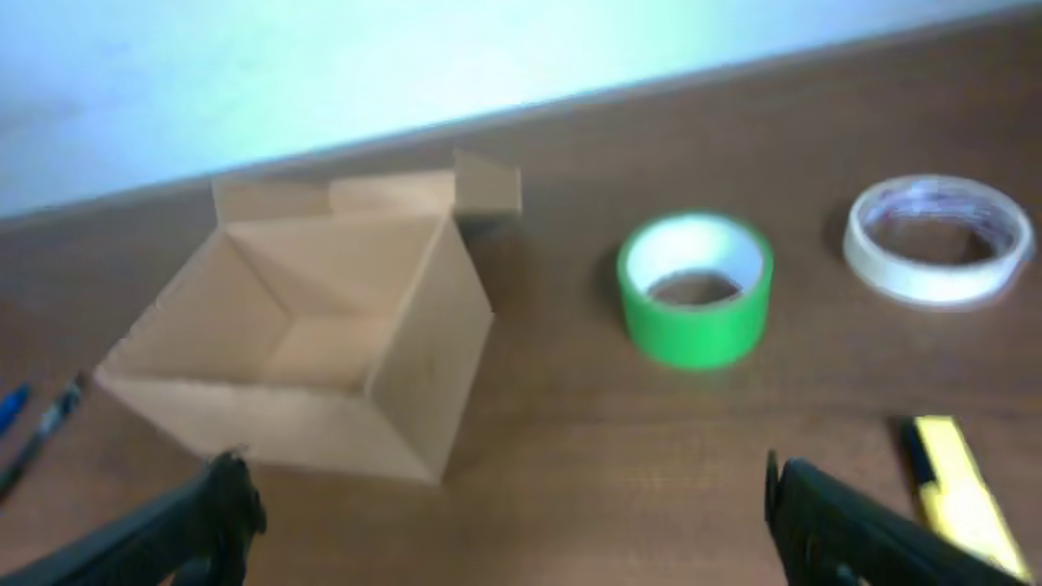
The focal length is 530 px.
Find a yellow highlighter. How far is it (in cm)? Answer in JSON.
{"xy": [964, 515], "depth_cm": 22.6}
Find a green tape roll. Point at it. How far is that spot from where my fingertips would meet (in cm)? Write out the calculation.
Where the fingertips would meet: at (515, 485), depth ≈ 9.5 cm
Green tape roll: at (696, 336), depth ≈ 30.2 cm
Ahead = object depth − fingertip depth = 30.2 − 9.5 = 20.7 cm
Right of the fingertips ≈ 10.3 cm
Down from the fingertips ≈ -0.9 cm
Distance = √(ahead² + right² + down²) = √(20.7² + 10.3² + (-0.9)²) = 23.1 cm
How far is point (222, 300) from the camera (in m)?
0.390
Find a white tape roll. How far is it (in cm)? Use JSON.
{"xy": [956, 201], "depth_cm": 34.1}
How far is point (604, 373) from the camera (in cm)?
34.0
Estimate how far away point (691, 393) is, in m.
0.315
